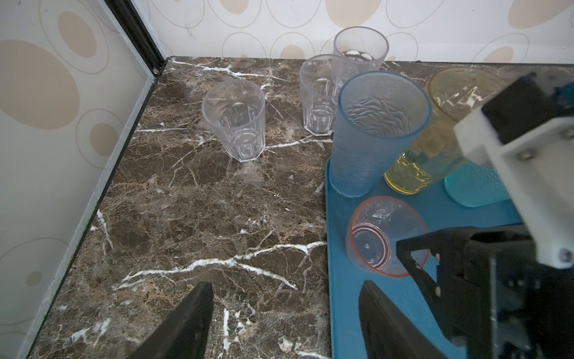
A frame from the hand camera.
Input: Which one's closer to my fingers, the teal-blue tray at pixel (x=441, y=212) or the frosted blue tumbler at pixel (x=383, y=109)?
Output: The frosted blue tumbler.
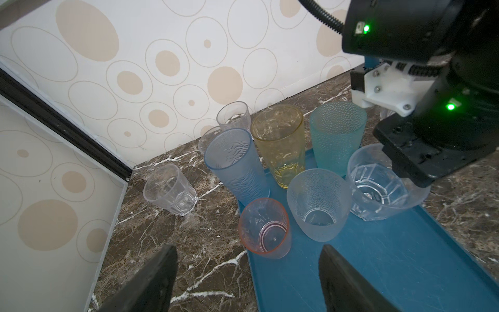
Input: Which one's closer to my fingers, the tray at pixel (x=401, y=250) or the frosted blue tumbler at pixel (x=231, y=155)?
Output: The frosted blue tumbler.
